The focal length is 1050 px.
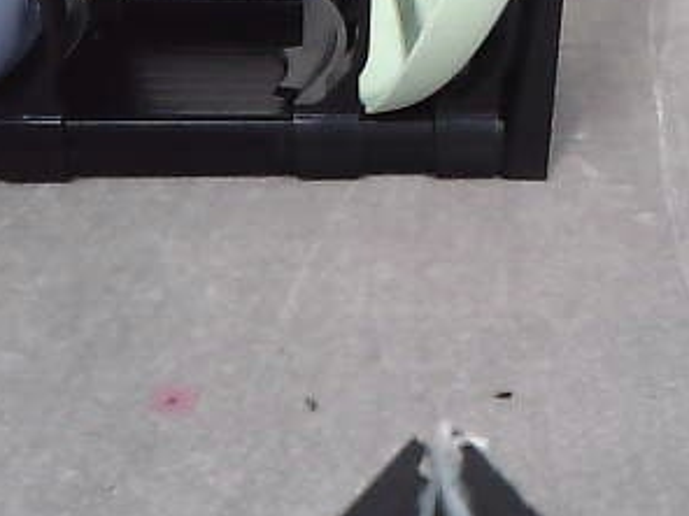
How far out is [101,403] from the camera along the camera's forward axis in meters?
0.288

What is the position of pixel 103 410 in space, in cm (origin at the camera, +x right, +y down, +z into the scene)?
(-6.3, 4.0, 28.6)

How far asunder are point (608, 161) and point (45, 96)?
0.199 metres

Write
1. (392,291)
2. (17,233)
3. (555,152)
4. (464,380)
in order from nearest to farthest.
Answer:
(464,380) → (392,291) → (17,233) → (555,152)

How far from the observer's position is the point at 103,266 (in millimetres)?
336

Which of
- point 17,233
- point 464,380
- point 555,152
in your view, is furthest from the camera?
point 555,152

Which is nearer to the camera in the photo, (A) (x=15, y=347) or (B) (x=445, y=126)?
(A) (x=15, y=347)

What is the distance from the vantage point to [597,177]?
0.373 m

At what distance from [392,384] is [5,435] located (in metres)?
0.100

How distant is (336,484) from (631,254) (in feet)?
0.436

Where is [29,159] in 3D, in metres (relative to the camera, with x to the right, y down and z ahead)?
(-0.107, -0.034, 0.371)

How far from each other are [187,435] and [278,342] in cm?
4.2

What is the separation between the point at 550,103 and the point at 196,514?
0.187 meters

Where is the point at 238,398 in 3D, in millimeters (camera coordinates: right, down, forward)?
(-28, 38, 288)

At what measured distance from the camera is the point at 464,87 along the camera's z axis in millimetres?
364

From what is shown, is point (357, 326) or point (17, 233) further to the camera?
point (17, 233)

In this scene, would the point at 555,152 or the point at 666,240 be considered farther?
the point at 555,152

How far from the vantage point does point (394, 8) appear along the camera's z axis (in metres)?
0.419

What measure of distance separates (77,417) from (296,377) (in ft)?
0.189

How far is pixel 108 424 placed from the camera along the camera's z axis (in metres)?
0.282

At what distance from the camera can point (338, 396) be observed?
0.944 ft

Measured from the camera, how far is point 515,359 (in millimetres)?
298

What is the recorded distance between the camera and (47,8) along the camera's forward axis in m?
0.352
